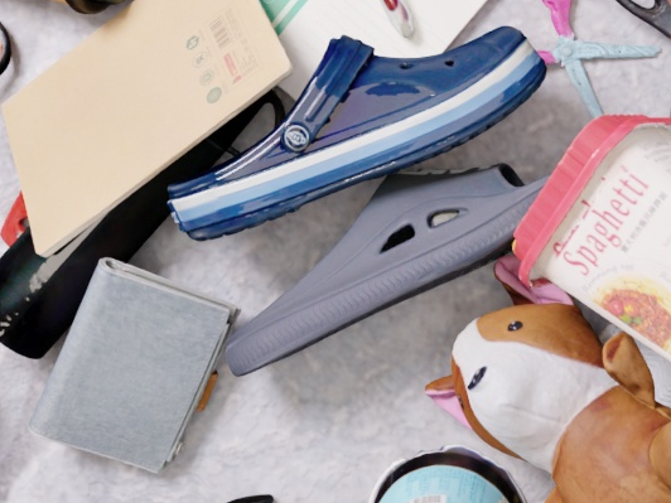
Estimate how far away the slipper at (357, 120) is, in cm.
73.9
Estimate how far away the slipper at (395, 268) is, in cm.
74.4
